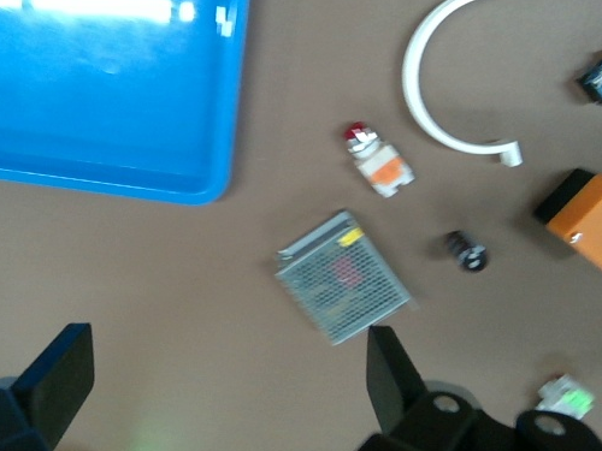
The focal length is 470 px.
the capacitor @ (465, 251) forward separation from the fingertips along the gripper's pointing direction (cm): 30.5
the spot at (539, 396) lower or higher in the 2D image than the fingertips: lower
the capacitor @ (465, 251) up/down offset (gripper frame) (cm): down: 4.3
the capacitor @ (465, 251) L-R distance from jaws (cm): right: 21.9
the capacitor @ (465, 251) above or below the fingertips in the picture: above
